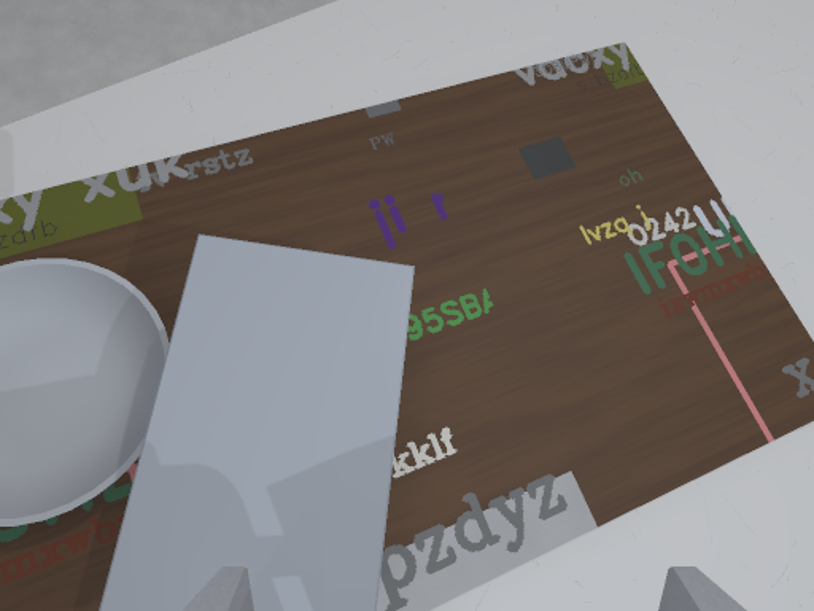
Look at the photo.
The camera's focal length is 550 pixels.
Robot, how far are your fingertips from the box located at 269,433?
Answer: 93 mm.
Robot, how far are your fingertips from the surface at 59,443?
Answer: 219 mm.
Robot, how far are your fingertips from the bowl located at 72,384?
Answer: 226 mm.
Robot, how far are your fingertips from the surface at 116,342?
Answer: 222 mm.
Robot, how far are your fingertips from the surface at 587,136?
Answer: 312 mm.
